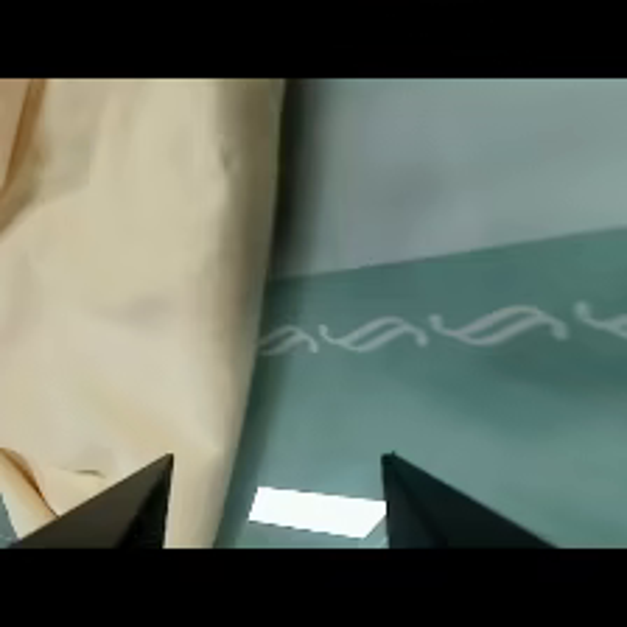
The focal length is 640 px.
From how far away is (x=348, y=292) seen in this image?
7.12 inches

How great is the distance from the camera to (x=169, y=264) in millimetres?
214

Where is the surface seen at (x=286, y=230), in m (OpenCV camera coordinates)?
(0.004, -0.034, 0.187)

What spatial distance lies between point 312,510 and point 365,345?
0.071 m

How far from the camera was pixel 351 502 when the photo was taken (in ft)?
0.689

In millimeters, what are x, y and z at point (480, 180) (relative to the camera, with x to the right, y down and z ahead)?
(48, -39, 148)

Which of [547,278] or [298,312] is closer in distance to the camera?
[547,278]

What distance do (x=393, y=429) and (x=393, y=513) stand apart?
2.4 centimetres

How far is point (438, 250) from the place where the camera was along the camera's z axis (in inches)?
6.30

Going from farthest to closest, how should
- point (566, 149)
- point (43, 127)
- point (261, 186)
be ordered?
point (43, 127) → point (261, 186) → point (566, 149)

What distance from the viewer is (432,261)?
0.162 meters

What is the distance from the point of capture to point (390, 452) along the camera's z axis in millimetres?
192

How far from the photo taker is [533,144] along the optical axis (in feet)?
0.453

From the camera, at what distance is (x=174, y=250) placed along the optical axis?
21.0cm

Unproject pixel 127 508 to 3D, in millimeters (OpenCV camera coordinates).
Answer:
(-34, 38, 152)

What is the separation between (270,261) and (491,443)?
8.2 centimetres

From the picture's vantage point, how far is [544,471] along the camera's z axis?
0.164 meters

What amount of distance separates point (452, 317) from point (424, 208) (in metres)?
0.029

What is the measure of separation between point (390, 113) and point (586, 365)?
7.5cm

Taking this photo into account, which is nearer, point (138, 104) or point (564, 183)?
point (564, 183)

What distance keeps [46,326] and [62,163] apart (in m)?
0.074

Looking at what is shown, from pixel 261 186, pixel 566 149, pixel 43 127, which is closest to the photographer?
pixel 566 149

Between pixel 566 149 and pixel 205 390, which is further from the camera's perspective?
pixel 205 390
